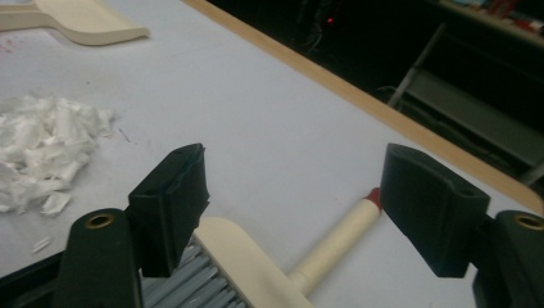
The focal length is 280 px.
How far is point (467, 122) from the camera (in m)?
1.43
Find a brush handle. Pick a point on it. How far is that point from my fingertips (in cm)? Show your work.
Where the fingertips would meet: pixel (293, 170), depth ~ 11.2 cm
Brush handle: pixel (316, 266), depth ~ 22.1 cm
Forward = object depth - fingertip depth = 22.1 - 11.2 = 10.9 cm
Right of the fingertips ~ 2.7 cm
Down from the fingertips ~ 8.3 cm
Straight-line distance = sqrt(forward**2 + right**2 + down**2) = sqrt(10.9**2 + 2.7**2 + 8.3**2) = 14.0 cm
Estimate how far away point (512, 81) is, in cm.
125.4
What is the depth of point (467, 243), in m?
0.07
